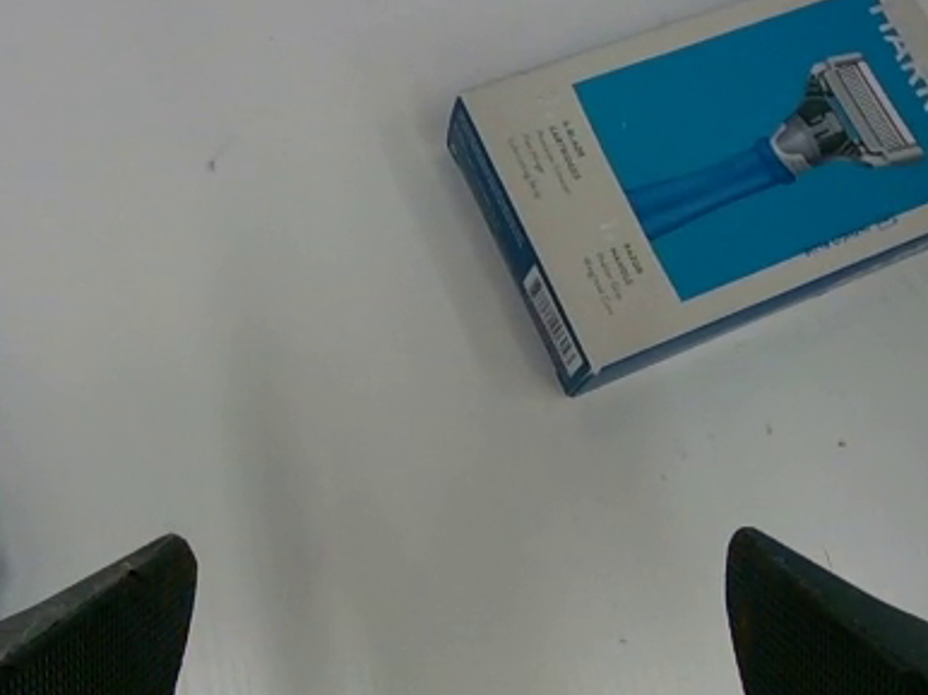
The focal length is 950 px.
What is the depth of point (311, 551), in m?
0.325
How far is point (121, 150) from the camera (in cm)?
34.7
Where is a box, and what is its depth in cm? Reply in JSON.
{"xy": [679, 179], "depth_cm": 33.5}
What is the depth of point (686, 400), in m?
0.354
